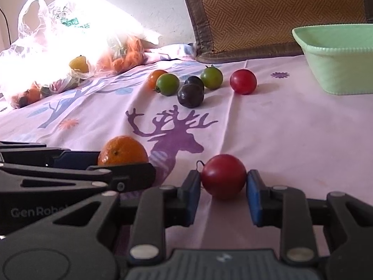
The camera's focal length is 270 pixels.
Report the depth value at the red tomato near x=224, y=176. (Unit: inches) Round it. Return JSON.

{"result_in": 5}

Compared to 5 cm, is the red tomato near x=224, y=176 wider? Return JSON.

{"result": false}

